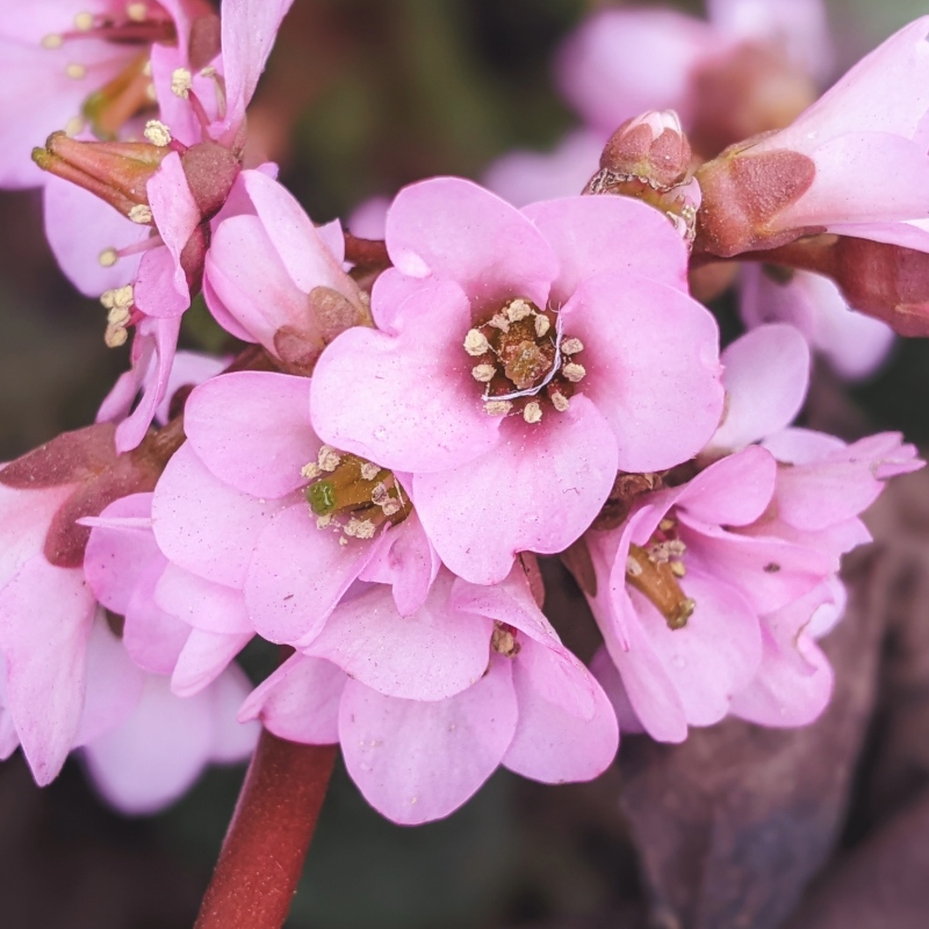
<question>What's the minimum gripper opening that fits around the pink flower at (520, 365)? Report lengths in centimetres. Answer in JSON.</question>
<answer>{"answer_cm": 2.0}</answer>
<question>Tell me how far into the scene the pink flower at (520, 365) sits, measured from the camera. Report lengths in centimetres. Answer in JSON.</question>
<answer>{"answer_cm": 10.9}</answer>
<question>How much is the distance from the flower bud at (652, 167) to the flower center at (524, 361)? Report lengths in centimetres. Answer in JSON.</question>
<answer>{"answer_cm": 1.3}</answer>
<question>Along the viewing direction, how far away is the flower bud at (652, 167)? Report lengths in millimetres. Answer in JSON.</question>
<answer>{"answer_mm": 107}</answer>
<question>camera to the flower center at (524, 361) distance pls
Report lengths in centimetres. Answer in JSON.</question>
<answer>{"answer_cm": 10.9}</answer>
